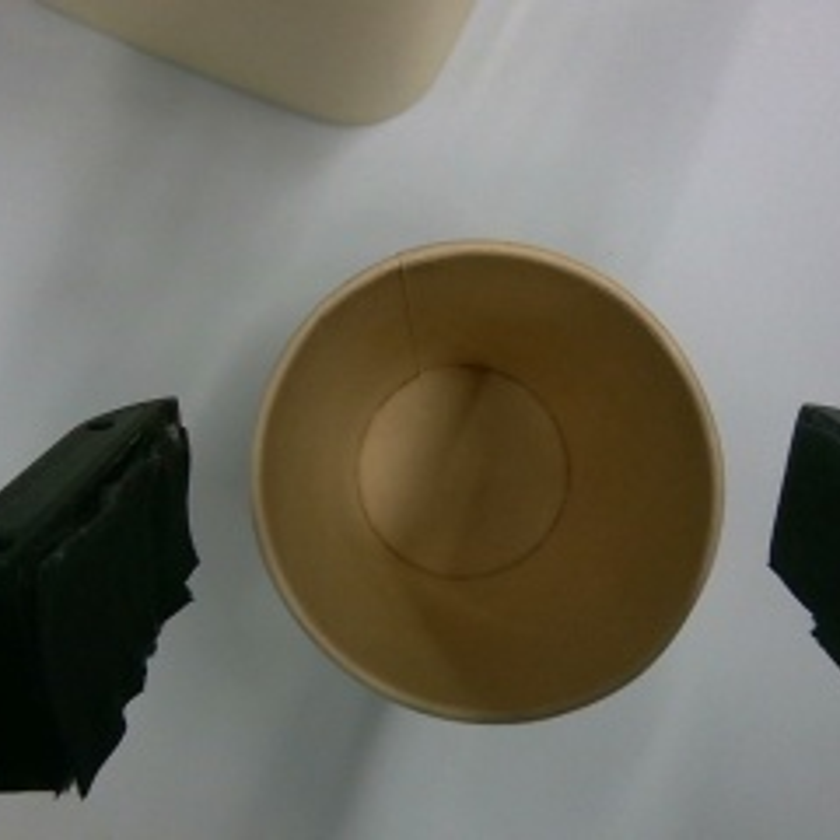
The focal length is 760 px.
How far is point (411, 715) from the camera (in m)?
0.196
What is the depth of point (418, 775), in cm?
19.5
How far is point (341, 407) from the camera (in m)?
0.163
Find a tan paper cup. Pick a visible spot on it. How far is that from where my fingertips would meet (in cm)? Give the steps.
Where the fingertips would meet: at (477, 470), depth ≈ 11.4 cm
Tan paper cup: at (488, 460), depth ≈ 19.7 cm
Forward = object depth − fingertip depth = 19.7 − 11.4 = 8.3 cm
Right of the fingertips ≈ 1.0 cm
Down from the fingertips ≈ 0.3 cm
Distance = √(forward² + right² + down²) = √(8.3² + 1.0² + 0.3²) = 8.4 cm
